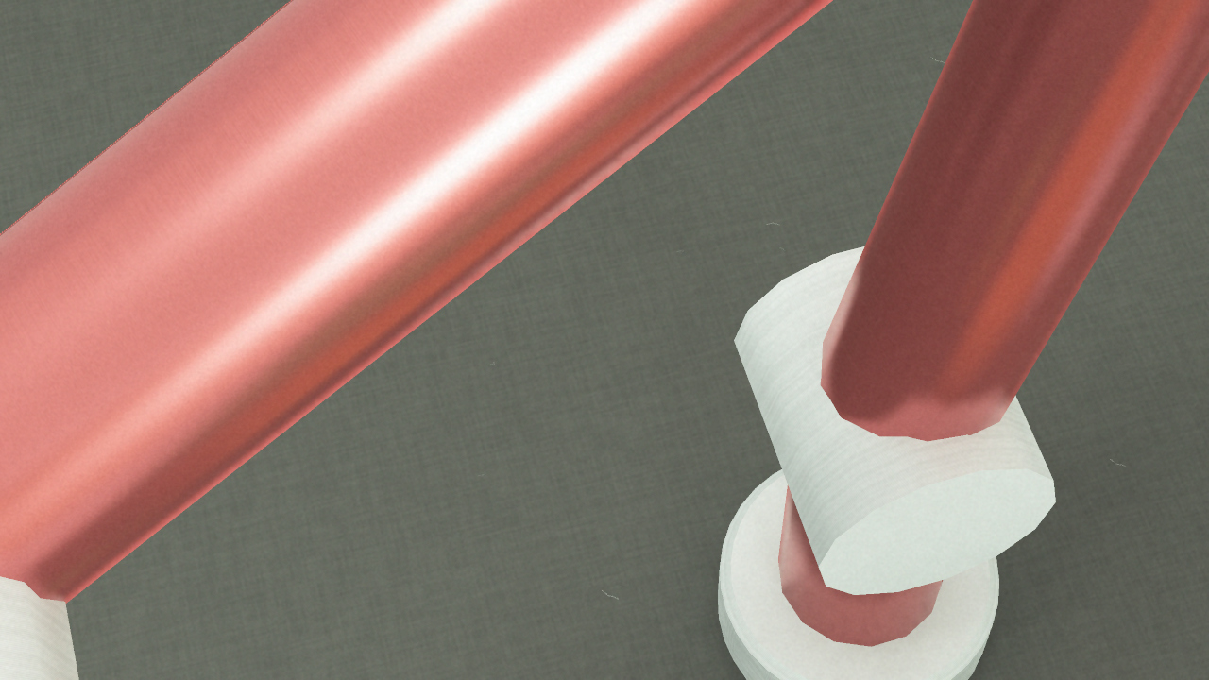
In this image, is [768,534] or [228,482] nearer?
[768,534]

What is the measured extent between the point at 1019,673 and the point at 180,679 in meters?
0.322

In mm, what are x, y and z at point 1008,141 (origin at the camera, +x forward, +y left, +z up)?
(549, -103, 51)

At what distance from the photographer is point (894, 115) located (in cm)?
96.1

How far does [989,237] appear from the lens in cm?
57.7

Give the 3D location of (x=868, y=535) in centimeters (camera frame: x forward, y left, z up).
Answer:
(67.2, -8.2, -6.1)

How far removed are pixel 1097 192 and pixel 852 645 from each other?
283mm

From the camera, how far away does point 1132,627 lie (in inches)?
32.86

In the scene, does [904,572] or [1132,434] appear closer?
[904,572]

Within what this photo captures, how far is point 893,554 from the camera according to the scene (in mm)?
691

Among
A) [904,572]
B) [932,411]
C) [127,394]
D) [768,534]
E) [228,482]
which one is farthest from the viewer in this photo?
[228,482]

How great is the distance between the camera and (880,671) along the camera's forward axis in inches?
31.09

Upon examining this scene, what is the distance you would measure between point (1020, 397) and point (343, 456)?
279mm

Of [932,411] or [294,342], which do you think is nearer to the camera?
[294,342]

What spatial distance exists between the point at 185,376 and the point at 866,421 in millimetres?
327

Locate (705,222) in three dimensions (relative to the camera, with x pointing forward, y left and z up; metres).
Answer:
(0.933, -0.044, 0.051)

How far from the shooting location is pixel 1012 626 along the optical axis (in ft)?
2.741

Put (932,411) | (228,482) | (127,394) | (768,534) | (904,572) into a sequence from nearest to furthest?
(127,394)
(932,411)
(904,572)
(768,534)
(228,482)

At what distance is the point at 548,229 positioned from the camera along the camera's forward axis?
933 mm

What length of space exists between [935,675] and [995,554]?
90mm

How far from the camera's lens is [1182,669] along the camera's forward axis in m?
0.826

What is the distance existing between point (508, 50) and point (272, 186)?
0.154 ft

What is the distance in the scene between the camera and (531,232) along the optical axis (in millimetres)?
396
